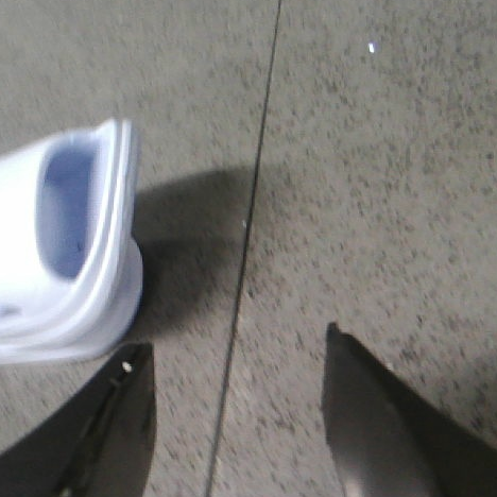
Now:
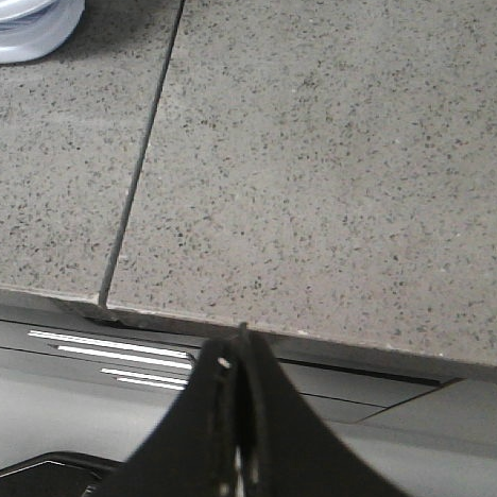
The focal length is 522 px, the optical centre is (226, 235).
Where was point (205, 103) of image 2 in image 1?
[278, 393]
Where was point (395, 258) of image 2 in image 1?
out of view
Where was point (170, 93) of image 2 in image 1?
[238, 381]
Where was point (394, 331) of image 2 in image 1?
out of view
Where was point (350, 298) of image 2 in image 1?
out of view
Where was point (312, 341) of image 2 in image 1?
out of view
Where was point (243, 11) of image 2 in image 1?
[313, 254]
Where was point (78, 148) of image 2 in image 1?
hidden
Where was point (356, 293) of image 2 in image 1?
out of view
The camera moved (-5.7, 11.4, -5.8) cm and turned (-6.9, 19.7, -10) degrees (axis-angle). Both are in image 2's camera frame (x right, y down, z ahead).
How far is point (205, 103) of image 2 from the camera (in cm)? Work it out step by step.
Match in image 1: (278, 393)
Lens distortion: small
Without the rotation = (278, 393) rotated by (6.9, -19.7, 10) degrees = (74, 321)
Shift in y = 321 − 103 = 218 px
Pixels from centre = 321 − 235 = 86 px
Depth = (focal length × move down − pixels from centre × move ahead) ÷ shift = (522 × 11.4 − 86 × (-5.8)) ÷ 218 = (5950.8 − (-498.8)) ÷ 218 = 6449.6 ÷ 218 = 29.6 cm
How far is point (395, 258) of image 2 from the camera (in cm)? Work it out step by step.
Match in image 1: out of view, so can't triangulate
Depth ≈ 25.3 cm
